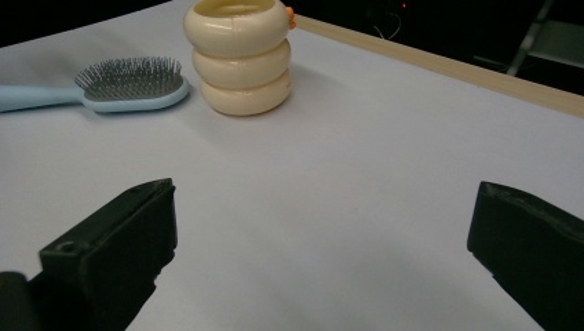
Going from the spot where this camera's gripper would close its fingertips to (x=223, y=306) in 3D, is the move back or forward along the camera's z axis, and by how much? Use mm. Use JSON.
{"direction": "forward", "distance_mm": 70}

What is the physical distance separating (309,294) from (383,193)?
0.329 ft

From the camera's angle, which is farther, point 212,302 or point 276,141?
point 276,141

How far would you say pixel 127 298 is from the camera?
67mm

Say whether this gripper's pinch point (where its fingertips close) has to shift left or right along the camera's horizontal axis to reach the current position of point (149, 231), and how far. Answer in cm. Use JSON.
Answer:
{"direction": "left", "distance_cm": 4.4}

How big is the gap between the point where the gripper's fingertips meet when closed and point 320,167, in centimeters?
15.2

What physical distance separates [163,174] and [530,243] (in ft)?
0.856

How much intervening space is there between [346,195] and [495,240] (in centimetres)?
16.2

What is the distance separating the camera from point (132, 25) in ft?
1.767

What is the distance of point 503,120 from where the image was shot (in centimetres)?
30.0

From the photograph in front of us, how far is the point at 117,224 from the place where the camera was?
6.5cm

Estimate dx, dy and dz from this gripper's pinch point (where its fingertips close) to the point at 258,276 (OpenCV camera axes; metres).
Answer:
(-0.031, 0.066, 0.083)

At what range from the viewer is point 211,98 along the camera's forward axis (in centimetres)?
31.3

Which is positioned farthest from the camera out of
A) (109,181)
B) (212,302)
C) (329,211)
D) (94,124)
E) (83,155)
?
(94,124)

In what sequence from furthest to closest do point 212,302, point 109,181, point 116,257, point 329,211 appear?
point 109,181
point 329,211
point 212,302
point 116,257

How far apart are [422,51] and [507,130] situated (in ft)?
0.743

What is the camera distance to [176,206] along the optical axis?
240 mm

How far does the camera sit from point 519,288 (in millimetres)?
73

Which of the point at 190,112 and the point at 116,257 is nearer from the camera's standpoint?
the point at 116,257

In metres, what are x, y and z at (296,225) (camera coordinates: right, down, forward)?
(0.004, 0.044, 0.222)

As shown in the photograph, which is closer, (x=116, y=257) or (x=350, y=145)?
(x=116, y=257)

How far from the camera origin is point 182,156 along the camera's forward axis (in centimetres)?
28.2

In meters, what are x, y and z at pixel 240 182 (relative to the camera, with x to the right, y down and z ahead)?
(-0.044, 0.015, 0.255)

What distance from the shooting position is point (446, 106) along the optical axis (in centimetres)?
32.1

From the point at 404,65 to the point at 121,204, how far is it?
397 millimetres

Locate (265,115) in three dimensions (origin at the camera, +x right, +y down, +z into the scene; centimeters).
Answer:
(-2.9, -5.4, 32.3)

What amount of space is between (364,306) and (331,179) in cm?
10.4
